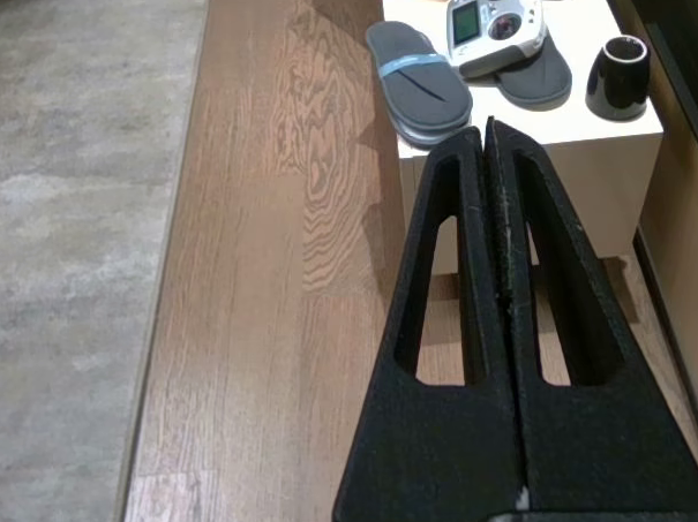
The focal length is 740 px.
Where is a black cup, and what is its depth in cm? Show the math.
Pixel: (620, 69)
Opposite edges: (613, 119), (623, 35)
Size in the image = √((623 - 613)² + (119 - 35)²) = 85 px
Real size ≈ 12.1 cm
Depth = focal length × real size / size in the image = 740 × 12.1 / 85 = 105.3 cm
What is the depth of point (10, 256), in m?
1.45
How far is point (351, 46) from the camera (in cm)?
186.3
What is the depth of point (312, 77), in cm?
179.4
